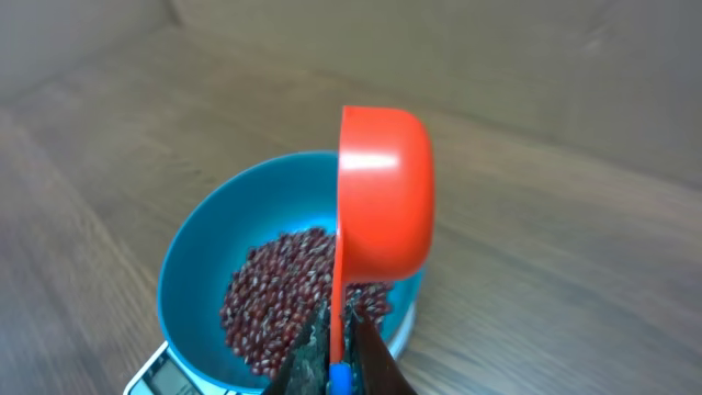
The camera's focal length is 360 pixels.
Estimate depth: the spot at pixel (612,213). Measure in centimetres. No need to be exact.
I'd say 32 cm.

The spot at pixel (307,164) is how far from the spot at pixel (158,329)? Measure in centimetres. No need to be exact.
The distance is about 20 cm.

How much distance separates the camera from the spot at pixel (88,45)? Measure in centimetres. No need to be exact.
Roughly 76 cm from the viewpoint.

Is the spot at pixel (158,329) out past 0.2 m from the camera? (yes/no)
yes

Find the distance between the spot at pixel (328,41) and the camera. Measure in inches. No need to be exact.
21 in from the camera.

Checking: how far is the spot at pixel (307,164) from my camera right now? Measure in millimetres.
It's roughly 278 mm from the lens.

